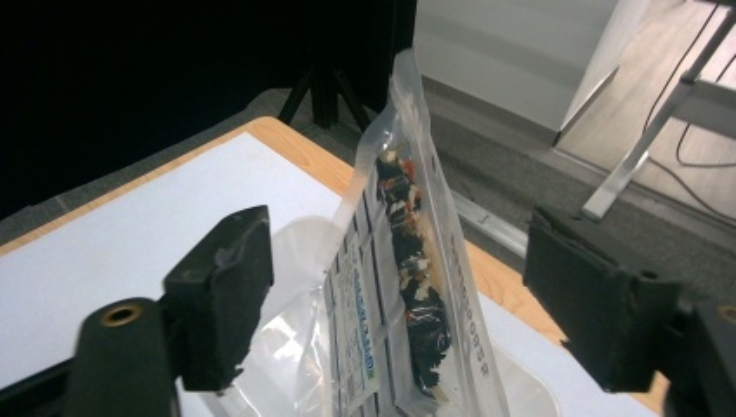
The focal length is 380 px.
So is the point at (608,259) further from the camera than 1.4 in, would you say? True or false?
True.
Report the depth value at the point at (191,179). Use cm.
Around 48 cm.
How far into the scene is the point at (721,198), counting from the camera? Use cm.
Maybe 140 cm.
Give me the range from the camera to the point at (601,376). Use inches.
3 in, roughly.
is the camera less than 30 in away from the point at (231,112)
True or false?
False.
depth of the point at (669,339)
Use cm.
Close to 6 cm.
